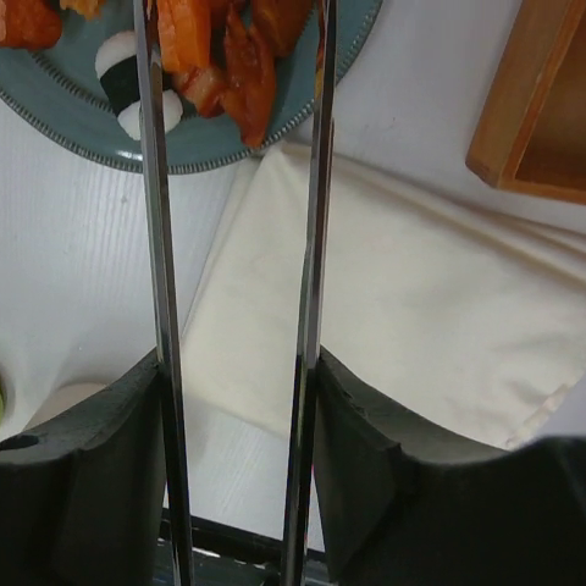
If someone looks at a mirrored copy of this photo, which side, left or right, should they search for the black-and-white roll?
right
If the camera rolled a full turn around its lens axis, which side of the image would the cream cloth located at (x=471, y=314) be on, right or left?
right
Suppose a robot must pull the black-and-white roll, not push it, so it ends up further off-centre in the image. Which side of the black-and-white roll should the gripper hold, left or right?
left
